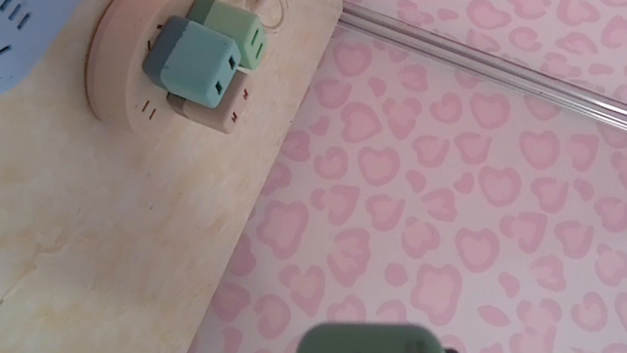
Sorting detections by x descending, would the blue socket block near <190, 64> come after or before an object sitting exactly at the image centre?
after
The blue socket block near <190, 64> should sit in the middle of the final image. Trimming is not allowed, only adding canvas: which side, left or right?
left
